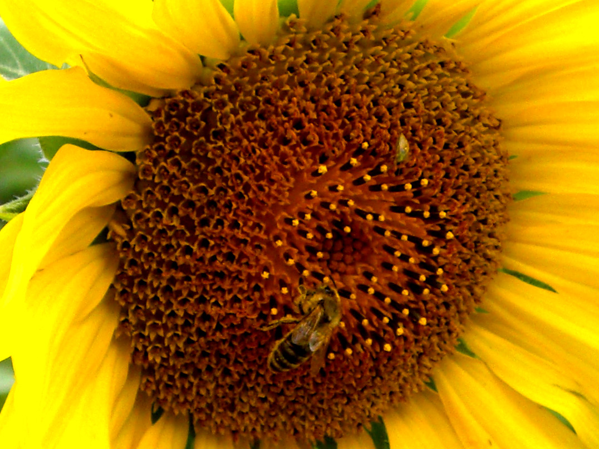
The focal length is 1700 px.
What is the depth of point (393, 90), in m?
0.235
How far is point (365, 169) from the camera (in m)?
0.234
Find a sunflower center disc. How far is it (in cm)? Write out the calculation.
Position in the image: (309, 222)
Opposite edges: (182, 409), (440, 45)
Apparent size = sqrt((440 - 182)^2 + (409 - 45)^2) = 446 px
Real size: about 6.1 cm
Depth = focal length * real size / apparent size = 1700 * 6.1 / 446 = 23.3 cm
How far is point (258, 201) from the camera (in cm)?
22.6
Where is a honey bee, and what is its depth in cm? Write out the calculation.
Position in the image: (307, 329)
Opposite edges: (277, 371), (334, 287)
Apparent size = sqrt((334 - 277)^2 + (371 - 287)^2) = 102 px
Real size: about 1.4 cm
Depth = focal length * real size / apparent size = 1700 * 1.4 / 102 = 23.3 cm
